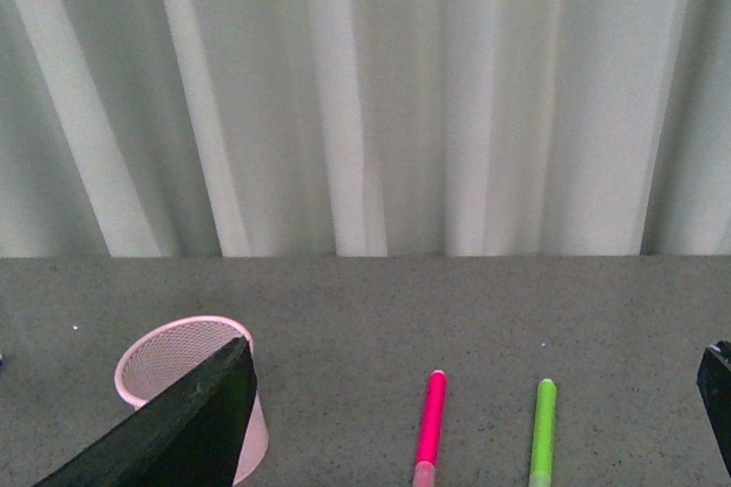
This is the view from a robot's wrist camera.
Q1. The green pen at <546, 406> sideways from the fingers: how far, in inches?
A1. 3.6 inches to the right

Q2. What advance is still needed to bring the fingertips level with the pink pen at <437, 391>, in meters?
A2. roughly 0.257 meters

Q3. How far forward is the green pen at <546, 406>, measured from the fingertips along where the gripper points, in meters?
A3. roughly 0.239 meters

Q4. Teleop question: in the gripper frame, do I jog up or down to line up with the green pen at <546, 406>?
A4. down

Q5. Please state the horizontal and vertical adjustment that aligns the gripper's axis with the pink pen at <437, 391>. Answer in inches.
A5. 0.1 inches to the right / 10.9 inches down

